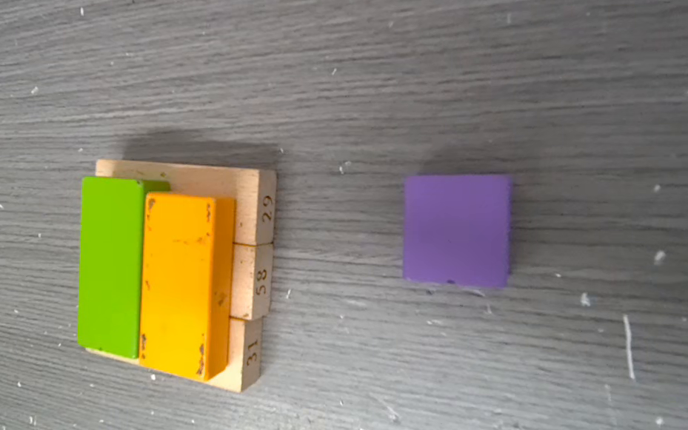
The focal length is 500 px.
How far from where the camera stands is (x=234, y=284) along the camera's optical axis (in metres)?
0.173

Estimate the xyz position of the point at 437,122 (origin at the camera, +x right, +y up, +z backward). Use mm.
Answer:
(29, 28, -164)

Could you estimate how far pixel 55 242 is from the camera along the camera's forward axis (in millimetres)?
219

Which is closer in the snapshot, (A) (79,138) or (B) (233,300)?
(B) (233,300)

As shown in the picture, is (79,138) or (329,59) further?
(79,138)

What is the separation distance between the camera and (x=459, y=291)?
0.163 m

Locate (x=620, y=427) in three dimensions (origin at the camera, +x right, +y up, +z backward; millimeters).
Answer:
(78, -57, -150)

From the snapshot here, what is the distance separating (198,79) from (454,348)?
133mm

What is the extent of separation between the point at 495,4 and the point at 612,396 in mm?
113

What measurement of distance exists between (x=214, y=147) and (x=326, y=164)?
0.156 ft

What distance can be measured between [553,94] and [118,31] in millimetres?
169

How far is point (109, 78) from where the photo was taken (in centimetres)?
20.6

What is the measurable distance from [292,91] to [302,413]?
4.34 inches

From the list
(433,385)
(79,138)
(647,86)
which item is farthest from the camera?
(79,138)

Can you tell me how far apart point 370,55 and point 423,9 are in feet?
0.070

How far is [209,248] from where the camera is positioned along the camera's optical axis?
6.29 inches

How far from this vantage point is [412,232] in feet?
0.500

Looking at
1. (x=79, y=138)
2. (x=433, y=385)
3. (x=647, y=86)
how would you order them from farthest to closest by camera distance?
(x=79, y=138) > (x=433, y=385) > (x=647, y=86)

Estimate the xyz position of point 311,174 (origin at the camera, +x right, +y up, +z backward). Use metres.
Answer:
(-0.013, 0.014, -0.178)

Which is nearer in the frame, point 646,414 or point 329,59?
point 646,414

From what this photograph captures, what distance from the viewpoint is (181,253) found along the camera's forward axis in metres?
0.163

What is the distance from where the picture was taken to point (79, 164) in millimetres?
213

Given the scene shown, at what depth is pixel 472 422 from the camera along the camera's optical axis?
16.3cm
